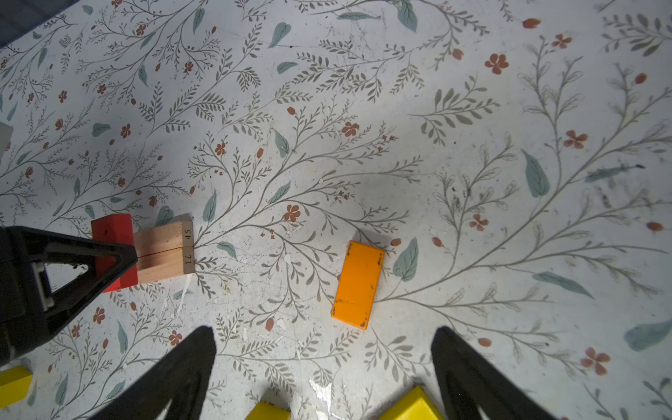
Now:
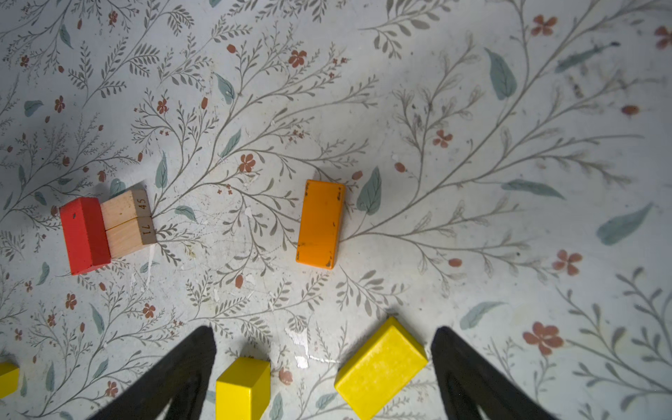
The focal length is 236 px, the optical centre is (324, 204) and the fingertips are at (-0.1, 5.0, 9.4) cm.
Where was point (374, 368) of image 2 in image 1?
out of view
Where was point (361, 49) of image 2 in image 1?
[409, 131]
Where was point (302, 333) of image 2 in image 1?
[326, 387]
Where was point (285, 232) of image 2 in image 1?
[320, 283]
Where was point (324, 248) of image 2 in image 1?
[360, 308]
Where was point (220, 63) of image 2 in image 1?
[279, 121]
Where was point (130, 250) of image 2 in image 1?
[168, 276]
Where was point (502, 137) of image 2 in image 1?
[535, 230]
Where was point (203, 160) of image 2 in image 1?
[251, 203]
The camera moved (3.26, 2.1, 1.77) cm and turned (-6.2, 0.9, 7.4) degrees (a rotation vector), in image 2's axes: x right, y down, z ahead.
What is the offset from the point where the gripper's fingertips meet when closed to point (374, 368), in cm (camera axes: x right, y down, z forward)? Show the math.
In image 1: out of view, so can't triangulate
Depth ≈ 15.9 cm
Right of the camera ≈ 3.4 cm
Down from the camera ≈ 10.4 cm
Offset = (right, down, depth) - fingertips = (3.4, 10.4, 15.9) - (-0.1, 5.0, 9.4) = (3.5, 5.4, 6.5) cm
Would the fingertips close on that exact spot? no
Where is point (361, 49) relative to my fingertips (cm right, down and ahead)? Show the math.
In image 1: (409, 131)
Lens distortion: small, but non-square pixels can throw off triangulation
Depth ≈ 17.9 cm
Right of the camera ≈ 2.9 cm
Down from the camera ≈ -11.1 cm
Offset = (right, down, depth) - fingertips = (2.9, -11.1, 17.9) - (-0.1, 5.0, 9.4) = (3.0, -16.1, 8.5) cm
Would the fingertips close on that exact spot? no
